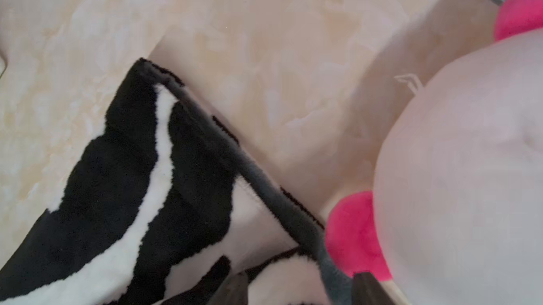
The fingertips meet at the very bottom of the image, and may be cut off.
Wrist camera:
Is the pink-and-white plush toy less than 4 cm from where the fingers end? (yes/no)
No

